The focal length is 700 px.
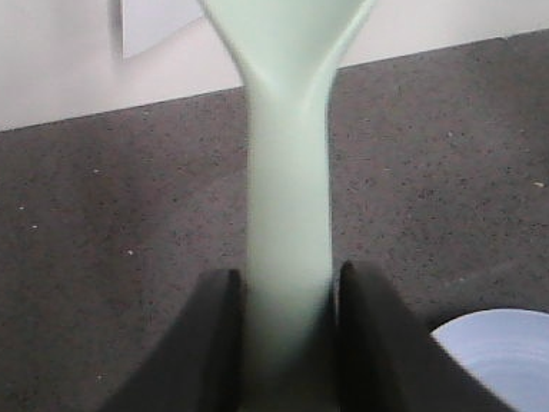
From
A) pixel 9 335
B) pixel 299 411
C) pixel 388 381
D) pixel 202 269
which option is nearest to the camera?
pixel 388 381

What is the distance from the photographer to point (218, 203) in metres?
0.579

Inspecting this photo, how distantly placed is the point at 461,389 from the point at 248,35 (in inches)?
2.77

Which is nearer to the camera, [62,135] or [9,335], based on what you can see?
[9,335]

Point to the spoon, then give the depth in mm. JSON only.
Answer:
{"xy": [283, 36], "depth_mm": 122}

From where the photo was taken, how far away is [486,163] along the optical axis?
0.634 metres

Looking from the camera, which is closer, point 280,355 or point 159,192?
point 280,355

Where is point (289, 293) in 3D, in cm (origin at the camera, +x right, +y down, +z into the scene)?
(0.2, 1.3, 10.6)

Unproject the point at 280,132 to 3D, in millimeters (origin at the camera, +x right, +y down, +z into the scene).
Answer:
(1, -12, 117)

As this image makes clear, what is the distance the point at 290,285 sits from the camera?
0.109m

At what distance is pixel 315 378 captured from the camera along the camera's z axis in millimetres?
96

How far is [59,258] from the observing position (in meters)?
0.535

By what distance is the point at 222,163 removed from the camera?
23.80 inches

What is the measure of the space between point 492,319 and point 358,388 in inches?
17.88

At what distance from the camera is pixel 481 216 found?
59.7cm

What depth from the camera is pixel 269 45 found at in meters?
0.122

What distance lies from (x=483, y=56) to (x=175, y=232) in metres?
0.383

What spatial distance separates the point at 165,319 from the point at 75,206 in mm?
124
